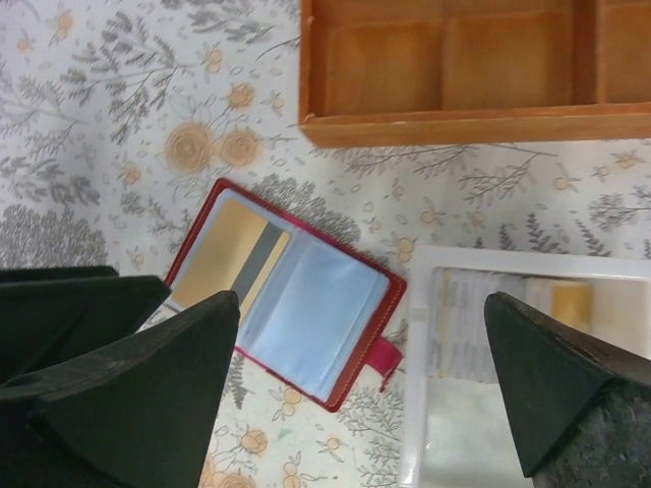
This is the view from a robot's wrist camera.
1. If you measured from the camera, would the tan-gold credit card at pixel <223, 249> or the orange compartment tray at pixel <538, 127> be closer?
The orange compartment tray.
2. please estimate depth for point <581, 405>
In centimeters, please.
~8.1 cm.
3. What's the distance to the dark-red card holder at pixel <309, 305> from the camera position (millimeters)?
~301 mm.
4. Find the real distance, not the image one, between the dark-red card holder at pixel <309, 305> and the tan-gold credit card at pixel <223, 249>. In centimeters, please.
~7.4 cm.
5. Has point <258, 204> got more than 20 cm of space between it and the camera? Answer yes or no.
Yes.
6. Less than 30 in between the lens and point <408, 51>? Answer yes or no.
Yes.
